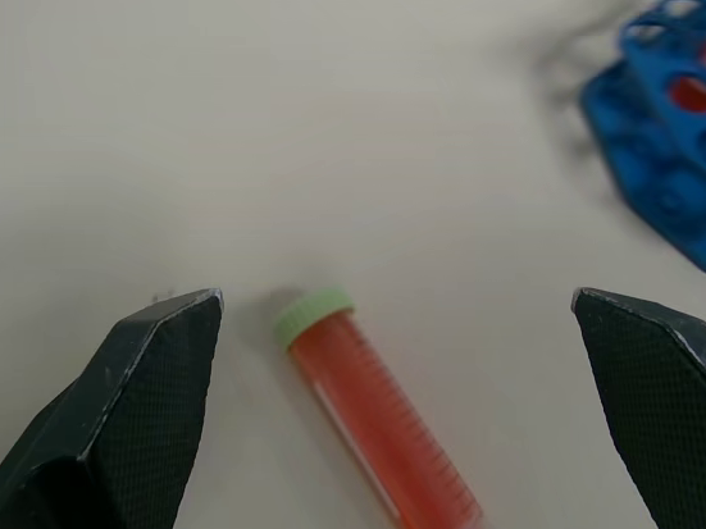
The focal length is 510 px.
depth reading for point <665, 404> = 73 millimeters
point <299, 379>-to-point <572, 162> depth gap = 77 millimeters
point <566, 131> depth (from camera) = 290 millimeters
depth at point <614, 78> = 297 millimeters
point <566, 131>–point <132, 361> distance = 287 millimeters
